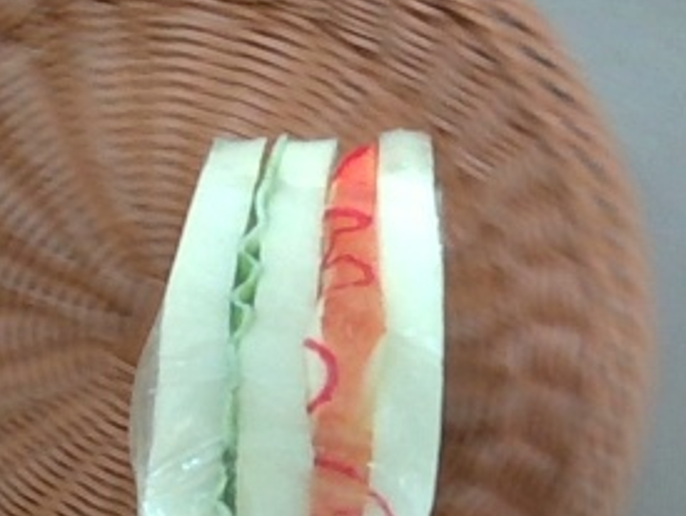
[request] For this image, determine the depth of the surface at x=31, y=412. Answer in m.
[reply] 0.334 m
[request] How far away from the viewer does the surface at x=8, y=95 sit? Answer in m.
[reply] 0.325 m
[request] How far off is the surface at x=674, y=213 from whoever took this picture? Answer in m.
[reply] 0.330 m
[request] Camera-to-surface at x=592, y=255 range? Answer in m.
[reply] 0.273 m
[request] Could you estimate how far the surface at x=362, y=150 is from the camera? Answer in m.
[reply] 0.209 m
